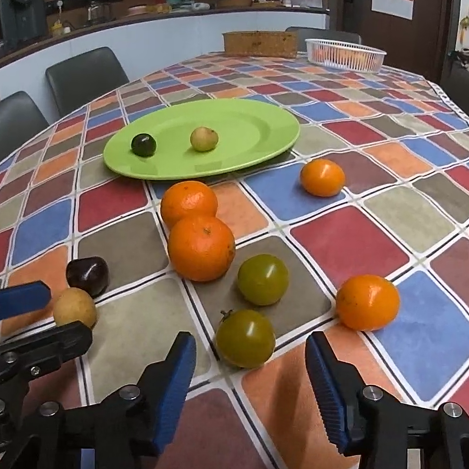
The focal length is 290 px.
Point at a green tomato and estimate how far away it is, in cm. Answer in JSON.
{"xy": [245, 337], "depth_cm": 12.5}
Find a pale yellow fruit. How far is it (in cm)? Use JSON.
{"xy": [204, 139], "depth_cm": 26.3}
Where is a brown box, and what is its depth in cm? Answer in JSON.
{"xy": [259, 43], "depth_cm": 76.7}
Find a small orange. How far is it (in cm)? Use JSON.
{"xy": [367, 302], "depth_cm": 13.2}
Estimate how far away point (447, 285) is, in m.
0.164
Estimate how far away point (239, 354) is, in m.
0.125
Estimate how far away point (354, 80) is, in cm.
56.6
